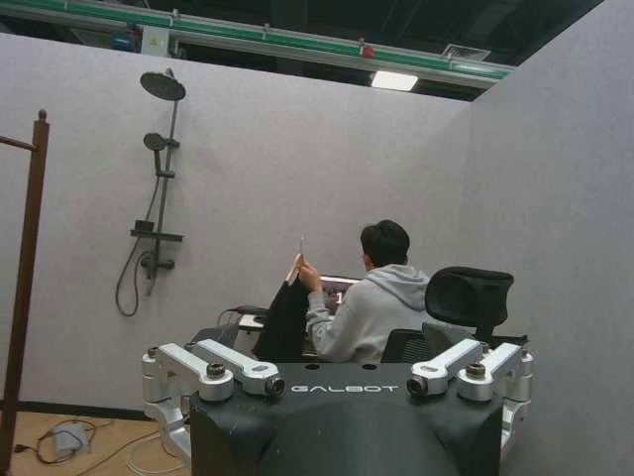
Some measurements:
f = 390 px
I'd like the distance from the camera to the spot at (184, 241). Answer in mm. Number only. 2319
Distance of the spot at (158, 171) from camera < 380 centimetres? Yes.
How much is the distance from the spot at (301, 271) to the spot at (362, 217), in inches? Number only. 37.9
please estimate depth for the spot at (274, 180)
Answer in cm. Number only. 236.3
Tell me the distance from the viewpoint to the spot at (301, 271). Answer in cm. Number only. 153.4
